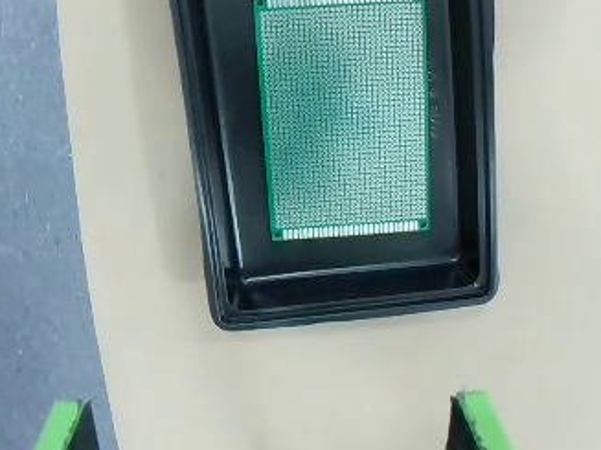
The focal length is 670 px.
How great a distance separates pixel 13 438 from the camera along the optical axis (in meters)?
1.433

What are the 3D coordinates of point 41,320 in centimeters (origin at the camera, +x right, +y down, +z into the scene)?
(-54.8, 20.6, 132.1)

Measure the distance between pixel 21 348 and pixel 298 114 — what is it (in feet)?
4.080

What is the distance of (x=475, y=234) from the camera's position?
1.016ft

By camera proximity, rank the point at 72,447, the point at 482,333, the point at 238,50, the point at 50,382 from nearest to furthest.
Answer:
1. the point at 72,447
2. the point at 238,50
3. the point at 482,333
4. the point at 50,382

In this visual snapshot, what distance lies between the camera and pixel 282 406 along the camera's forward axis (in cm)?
37.0

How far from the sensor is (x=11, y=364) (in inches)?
53.56

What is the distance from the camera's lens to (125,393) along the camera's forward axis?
36.6 centimetres

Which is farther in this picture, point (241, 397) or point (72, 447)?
point (241, 397)

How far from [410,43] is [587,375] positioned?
0.741 ft

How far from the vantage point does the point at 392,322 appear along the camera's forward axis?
0.352m

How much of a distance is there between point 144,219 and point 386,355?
5.93 inches

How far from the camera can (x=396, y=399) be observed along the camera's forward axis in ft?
1.214

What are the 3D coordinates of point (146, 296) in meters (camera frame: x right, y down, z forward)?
(-0.082, 0.038, 0.344)

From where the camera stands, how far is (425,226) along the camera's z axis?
13.03 inches

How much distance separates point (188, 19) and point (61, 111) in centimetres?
99.6

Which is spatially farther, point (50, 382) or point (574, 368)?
point (50, 382)

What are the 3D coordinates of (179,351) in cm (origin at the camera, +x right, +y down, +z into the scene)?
(-6.6, 7.0, 35.6)

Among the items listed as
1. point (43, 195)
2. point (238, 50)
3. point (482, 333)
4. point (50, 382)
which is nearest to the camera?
point (238, 50)

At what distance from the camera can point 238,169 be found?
0.318 meters

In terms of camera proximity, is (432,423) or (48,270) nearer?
(432,423)

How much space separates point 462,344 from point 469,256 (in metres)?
0.064

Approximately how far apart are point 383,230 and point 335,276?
0.110 feet
